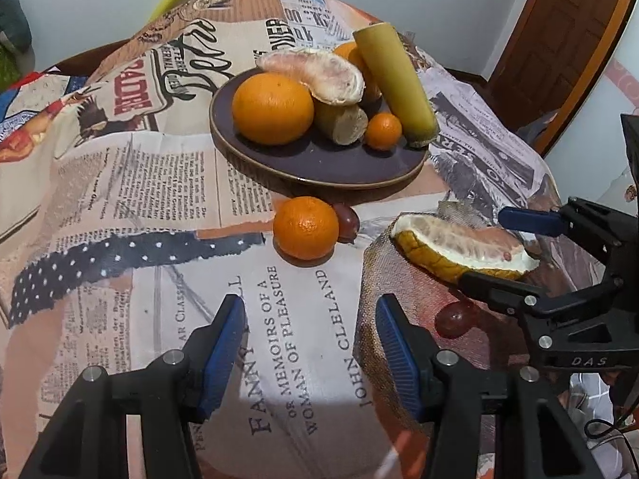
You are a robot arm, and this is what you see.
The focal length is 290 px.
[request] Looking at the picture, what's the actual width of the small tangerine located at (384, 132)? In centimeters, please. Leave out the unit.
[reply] 3.0
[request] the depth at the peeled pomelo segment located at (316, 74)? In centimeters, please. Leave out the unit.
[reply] 21.1
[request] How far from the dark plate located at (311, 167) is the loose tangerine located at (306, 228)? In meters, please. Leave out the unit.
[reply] 0.075
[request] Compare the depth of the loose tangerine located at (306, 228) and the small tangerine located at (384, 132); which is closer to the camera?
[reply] loose tangerine
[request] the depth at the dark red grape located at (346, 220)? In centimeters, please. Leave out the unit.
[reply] 17.8
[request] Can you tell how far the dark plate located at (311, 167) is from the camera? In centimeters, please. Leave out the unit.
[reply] 21.5
